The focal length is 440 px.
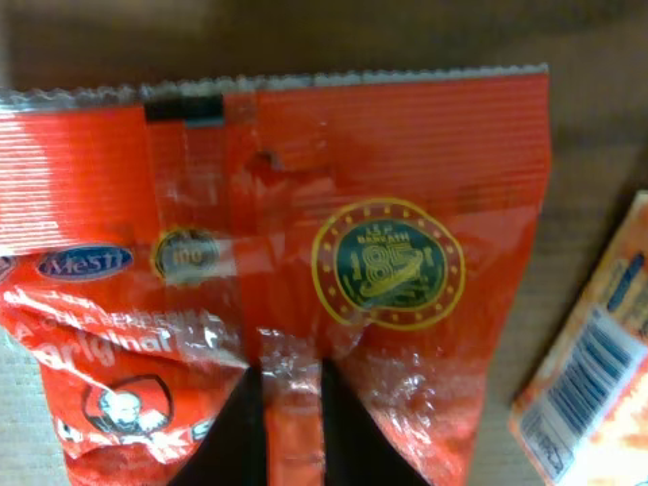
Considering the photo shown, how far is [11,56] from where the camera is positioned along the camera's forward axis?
0.239ft

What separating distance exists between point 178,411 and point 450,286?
61 millimetres

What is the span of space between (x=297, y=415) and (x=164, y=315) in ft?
0.115

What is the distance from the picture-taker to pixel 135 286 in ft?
0.260

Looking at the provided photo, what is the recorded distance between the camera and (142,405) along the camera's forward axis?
8.5 cm

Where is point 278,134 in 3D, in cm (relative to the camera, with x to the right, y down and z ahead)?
(-0.8, -1.9, 7.7)

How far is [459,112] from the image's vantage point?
83 millimetres

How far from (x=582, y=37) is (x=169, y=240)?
87mm

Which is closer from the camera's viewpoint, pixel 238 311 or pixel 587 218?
pixel 238 311

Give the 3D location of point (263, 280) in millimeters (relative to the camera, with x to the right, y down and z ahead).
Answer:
(-12, 7, 83)

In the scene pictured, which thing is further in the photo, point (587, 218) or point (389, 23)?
point (587, 218)

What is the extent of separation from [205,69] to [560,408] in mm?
109

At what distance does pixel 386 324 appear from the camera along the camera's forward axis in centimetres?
9.0

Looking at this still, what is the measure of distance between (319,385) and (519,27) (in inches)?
3.12

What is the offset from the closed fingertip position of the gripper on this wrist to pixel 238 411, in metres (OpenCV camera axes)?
(-0.005, -0.007, -0.023)

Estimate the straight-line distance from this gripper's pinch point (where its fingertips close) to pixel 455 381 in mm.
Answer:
39

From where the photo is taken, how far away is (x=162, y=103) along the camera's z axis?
75 mm

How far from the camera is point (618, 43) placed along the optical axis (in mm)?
89

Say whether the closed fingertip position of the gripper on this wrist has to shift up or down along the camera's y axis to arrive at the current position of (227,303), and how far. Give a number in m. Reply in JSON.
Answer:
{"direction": "up", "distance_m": 0.023}

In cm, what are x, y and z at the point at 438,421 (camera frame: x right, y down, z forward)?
(2.5, 4.0, 10.1)

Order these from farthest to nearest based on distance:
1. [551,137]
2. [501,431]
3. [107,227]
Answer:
[501,431] > [551,137] > [107,227]

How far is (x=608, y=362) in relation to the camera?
0.326ft

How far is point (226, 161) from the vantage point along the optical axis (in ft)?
0.251

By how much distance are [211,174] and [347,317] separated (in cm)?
3.8

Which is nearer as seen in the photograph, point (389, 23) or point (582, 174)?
point (389, 23)

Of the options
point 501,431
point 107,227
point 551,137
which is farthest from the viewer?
point 501,431

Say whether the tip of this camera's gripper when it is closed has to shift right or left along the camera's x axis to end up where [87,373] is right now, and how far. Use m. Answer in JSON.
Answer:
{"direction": "left", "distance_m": 0.037}
